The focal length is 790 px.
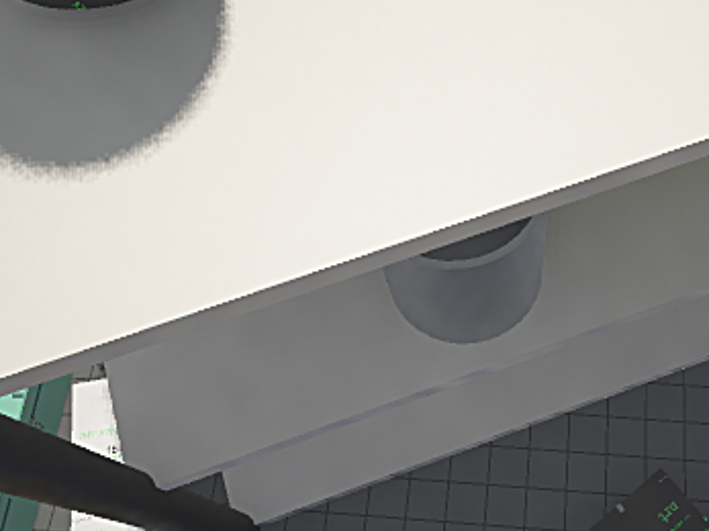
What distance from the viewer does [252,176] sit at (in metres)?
0.23

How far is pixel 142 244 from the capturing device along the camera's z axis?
22.2 centimetres

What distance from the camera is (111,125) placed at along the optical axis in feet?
0.79

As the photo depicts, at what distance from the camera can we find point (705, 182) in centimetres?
34.2

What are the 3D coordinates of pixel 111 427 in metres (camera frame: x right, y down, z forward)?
(-0.127, 0.088, 0.449)

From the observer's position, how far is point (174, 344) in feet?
1.17

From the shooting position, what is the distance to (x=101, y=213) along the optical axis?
228mm

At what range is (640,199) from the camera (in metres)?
0.34

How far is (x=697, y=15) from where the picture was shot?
222mm

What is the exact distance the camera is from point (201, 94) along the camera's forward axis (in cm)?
23.9
